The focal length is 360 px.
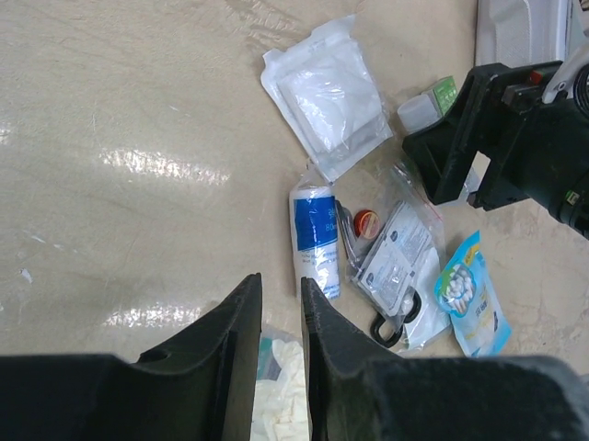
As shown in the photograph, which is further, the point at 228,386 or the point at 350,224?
the point at 350,224

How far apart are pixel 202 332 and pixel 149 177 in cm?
15.4

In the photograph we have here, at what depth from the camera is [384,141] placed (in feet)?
1.060

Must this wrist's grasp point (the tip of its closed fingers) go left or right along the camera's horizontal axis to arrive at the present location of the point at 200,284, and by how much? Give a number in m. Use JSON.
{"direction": "left", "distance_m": 0.057}

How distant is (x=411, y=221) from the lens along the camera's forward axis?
334 millimetres

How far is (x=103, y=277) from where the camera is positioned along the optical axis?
0.666ft

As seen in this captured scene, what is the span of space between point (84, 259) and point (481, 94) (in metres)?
0.243

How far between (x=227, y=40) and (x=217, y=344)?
0.222 m

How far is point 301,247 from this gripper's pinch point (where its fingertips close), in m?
0.107

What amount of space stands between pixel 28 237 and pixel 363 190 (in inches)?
9.29

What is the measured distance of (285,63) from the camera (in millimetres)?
256

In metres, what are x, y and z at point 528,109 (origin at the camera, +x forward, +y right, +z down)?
(0.197, 0.127, -0.063)

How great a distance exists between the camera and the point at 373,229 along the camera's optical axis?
1.021ft

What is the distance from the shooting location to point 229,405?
0.088 m

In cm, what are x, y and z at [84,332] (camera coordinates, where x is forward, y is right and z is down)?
(19.9, -12.1, 6.1)

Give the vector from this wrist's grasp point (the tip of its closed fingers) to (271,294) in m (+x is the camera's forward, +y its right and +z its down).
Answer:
(0.116, -0.013, 0.028)

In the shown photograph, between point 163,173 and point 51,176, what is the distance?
0.188 feet

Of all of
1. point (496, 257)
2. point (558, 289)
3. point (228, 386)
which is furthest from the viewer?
point (558, 289)

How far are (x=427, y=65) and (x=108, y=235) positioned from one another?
1.064 feet

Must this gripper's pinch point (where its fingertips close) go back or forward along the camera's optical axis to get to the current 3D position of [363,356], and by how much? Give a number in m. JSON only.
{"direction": "back", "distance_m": 0.077}

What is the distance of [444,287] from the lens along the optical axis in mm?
351

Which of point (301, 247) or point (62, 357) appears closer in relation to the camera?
point (62, 357)

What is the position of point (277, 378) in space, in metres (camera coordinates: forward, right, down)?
(0.259, -0.017, 0.113)

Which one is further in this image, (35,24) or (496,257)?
(496,257)

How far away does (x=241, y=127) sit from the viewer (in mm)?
247

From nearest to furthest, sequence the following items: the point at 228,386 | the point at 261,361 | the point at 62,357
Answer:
the point at 62,357 → the point at 228,386 → the point at 261,361

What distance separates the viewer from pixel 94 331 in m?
0.201
